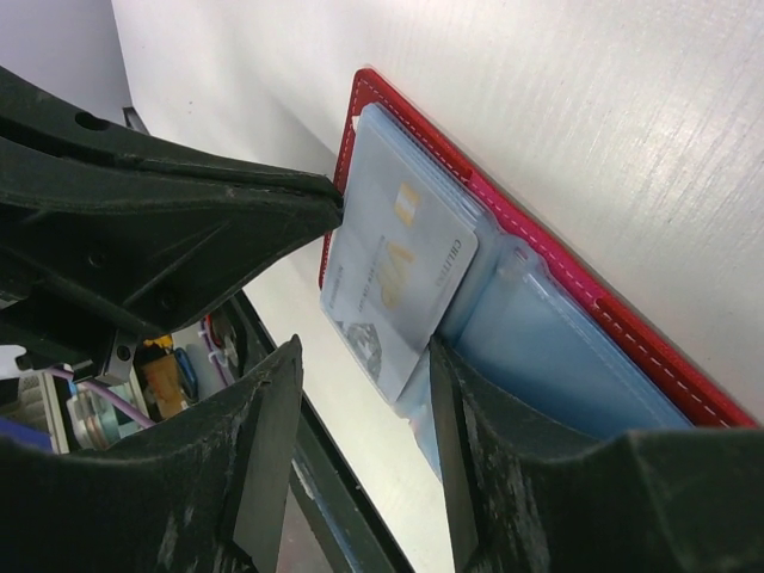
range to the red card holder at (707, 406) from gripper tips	91mm
